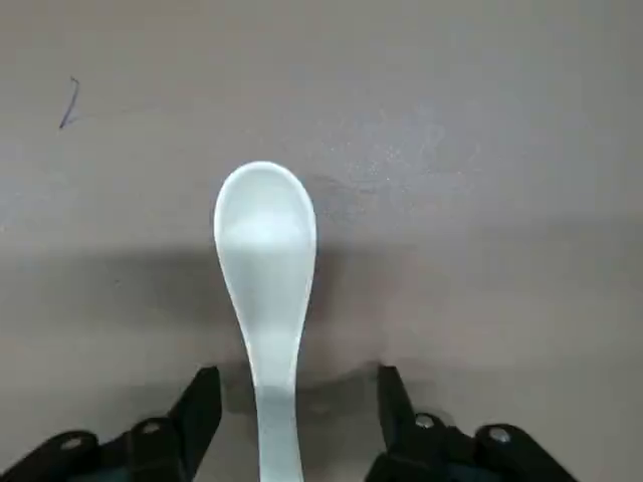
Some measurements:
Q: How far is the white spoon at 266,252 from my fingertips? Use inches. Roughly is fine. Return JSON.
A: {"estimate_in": 2}
